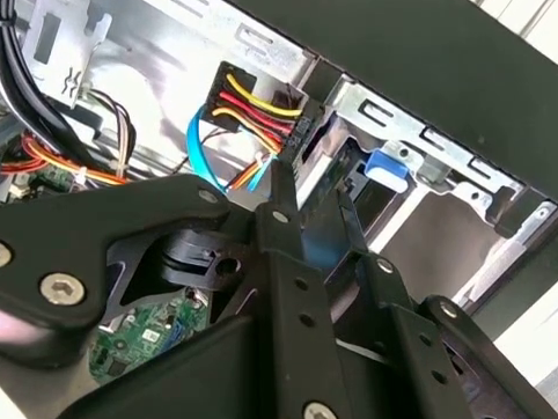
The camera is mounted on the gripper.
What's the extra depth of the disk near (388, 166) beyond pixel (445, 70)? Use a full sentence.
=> From the camera, the disk near (388, 166) is more distant than pixel (445, 70) by 3.0 cm.
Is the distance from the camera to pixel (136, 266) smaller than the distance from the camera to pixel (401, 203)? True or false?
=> true
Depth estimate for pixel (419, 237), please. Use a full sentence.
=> Pixel (419, 237) has a depth from the camera of 28.2 cm.
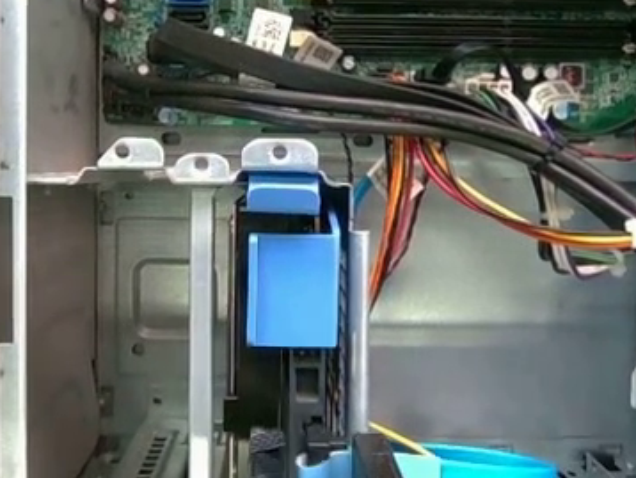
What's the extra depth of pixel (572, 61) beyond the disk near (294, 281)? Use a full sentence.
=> From the camera, pixel (572, 61) is more distant than the disk near (294, 281) by 13.9 cm.
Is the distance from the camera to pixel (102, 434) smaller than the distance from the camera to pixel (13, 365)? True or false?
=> false
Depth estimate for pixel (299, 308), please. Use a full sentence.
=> Pixel (299, 308) has a depth from the camera of 16.3 cm.
